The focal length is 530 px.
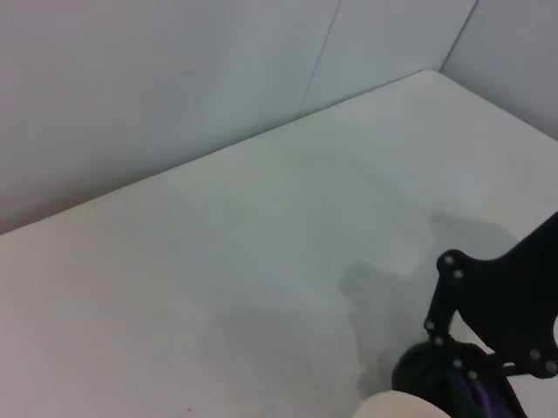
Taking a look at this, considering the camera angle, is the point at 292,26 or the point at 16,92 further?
the point at 292,26

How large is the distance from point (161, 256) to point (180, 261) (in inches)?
0.55

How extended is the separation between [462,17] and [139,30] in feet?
1.963

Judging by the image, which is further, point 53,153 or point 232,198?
point 232,198

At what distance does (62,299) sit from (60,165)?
4.04 inches

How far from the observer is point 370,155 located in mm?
595

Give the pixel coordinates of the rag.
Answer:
(434, 374)

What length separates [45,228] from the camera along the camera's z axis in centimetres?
38.1

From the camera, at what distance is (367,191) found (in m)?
0.539

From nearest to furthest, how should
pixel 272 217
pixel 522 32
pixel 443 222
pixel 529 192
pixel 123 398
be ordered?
1. pixel 123 398
2. pixel 272 217
3. pixel 443 222
4. pixel 529 192
5. pixel 522 32

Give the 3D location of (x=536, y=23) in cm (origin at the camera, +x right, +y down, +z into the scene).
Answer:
(37.3, -26.7, 76.0)

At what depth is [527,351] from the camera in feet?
0.921

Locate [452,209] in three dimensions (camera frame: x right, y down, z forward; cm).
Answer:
(18.8, -0.2, 56.1)

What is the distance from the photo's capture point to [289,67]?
53.0 centimetres

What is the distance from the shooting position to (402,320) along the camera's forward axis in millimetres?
418

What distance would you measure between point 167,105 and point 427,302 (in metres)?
0.268

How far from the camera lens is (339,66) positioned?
606 millimetres

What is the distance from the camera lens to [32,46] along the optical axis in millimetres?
311
